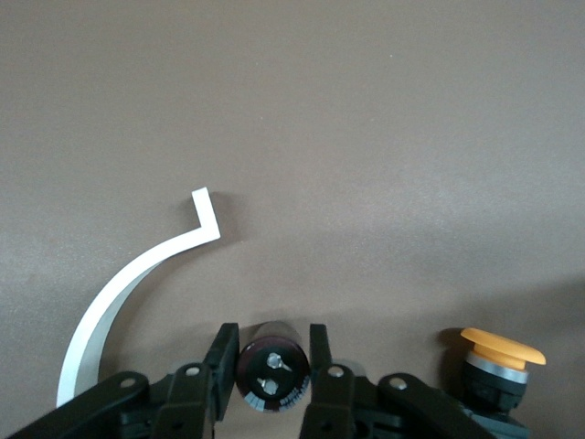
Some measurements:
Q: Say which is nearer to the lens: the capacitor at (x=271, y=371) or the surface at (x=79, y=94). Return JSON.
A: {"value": "capacitor at (x=271, y=371)"}
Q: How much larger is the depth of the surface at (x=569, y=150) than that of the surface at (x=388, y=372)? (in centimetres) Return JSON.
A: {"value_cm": 3.3}
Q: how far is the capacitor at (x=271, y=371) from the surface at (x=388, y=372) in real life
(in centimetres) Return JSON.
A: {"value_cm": 8.4}
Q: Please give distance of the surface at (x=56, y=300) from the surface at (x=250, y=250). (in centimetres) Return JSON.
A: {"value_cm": 9.8}
